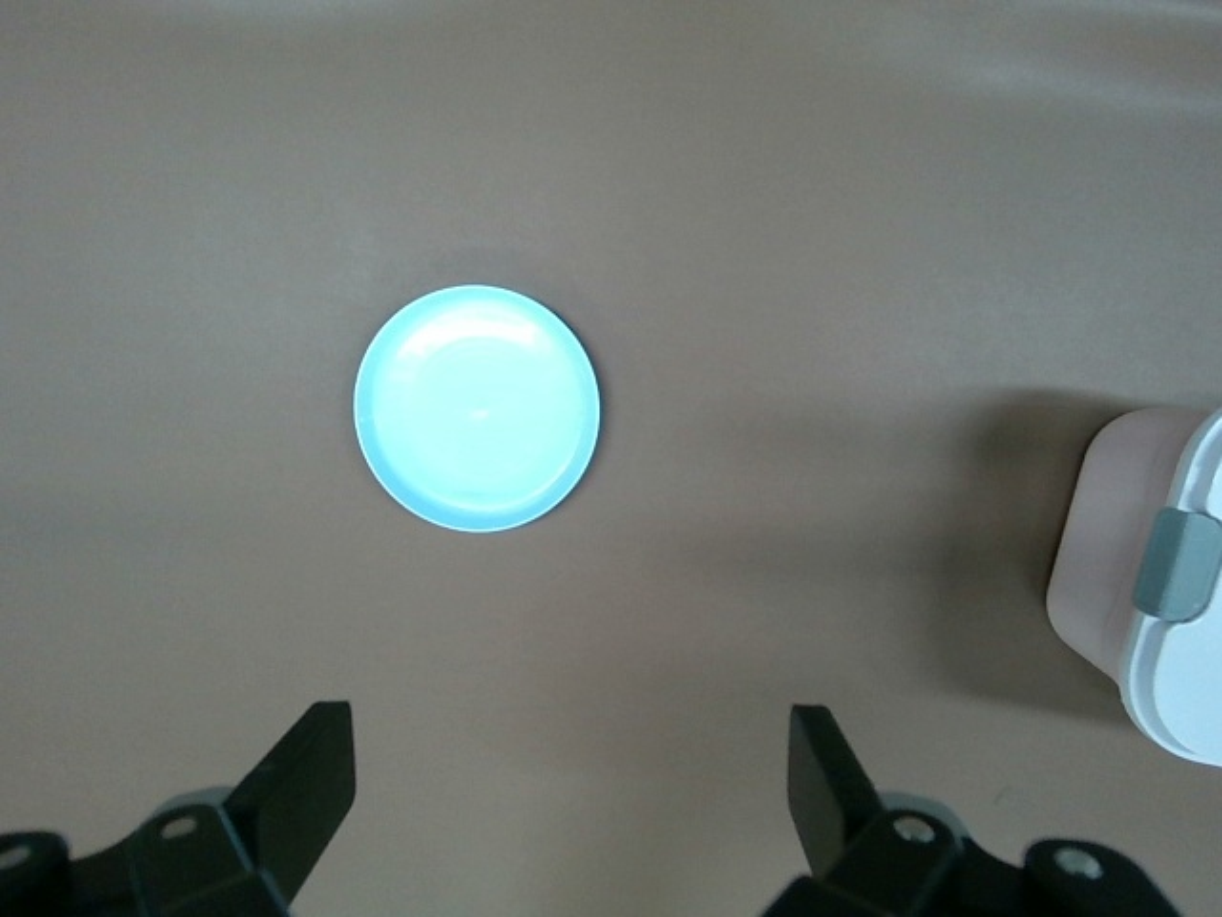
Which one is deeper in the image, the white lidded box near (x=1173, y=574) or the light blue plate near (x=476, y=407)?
the light blue plate

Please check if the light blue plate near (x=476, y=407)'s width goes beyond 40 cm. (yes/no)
no

